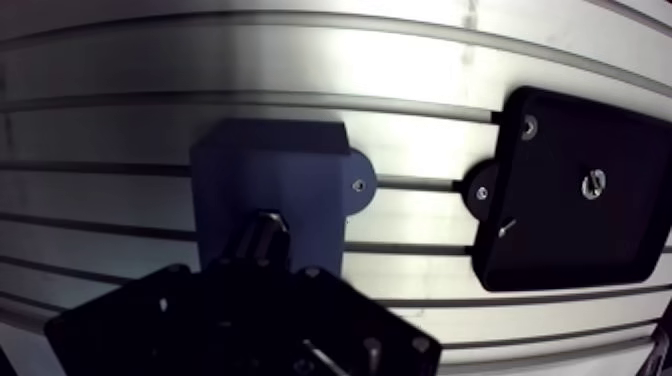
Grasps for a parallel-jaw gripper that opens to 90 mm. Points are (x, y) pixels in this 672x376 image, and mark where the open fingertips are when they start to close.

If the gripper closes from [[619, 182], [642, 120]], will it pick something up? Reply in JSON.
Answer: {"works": false, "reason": "misses"}

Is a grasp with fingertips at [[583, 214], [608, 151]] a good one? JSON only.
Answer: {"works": true}

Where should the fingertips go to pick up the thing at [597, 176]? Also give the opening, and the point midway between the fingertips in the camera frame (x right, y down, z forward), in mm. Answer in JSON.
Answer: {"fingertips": [[588, 206], [595, 155]], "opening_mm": 42, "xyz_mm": [200, -13, 246]}

